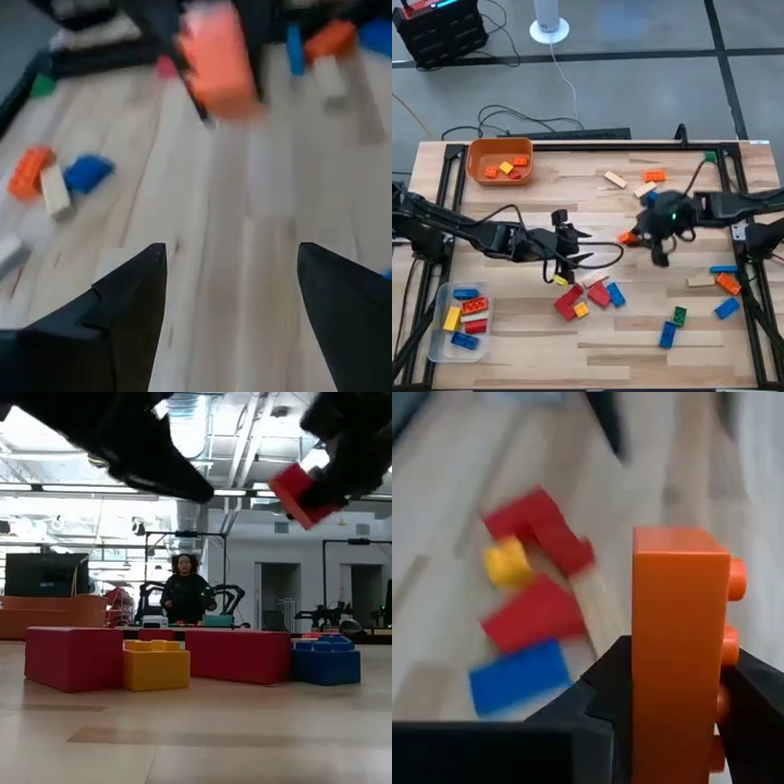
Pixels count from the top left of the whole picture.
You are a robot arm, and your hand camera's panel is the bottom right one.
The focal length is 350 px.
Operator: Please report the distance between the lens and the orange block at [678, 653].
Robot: It's about 7.0 cm away.
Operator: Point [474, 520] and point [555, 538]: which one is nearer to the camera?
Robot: Closer: point [555, 538]
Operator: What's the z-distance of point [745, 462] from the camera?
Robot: 34.7 cm from the camera.
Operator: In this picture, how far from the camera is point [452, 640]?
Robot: It's roughly 30.1 cm from the lens.
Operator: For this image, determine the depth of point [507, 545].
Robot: 31.4 cm, roughly.
